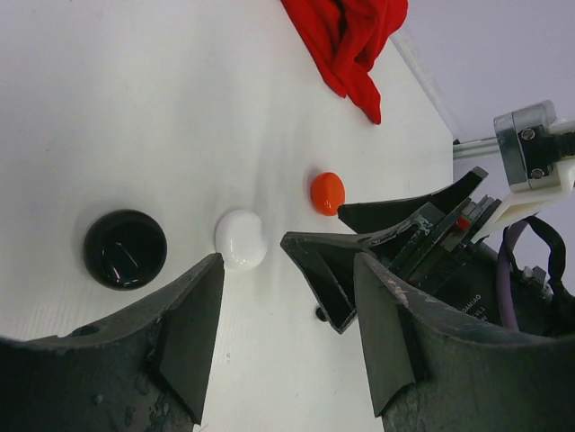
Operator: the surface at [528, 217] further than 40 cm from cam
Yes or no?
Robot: no
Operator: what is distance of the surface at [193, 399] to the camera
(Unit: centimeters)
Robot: 10.1 cm
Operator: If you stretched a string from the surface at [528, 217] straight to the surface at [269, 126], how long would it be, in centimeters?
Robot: 23.1 cm
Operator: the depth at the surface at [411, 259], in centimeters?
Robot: 17.8 cm
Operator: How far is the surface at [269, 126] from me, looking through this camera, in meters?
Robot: 0.339 m
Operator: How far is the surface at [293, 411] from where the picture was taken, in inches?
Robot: 13.2 in
